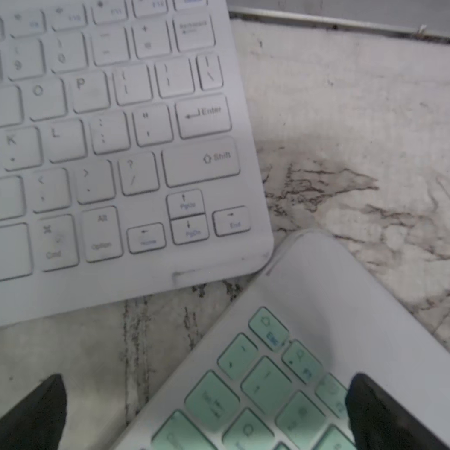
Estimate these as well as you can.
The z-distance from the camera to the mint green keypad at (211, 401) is 0.106 meters.
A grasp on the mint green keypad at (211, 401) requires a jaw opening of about 0.017 meters.
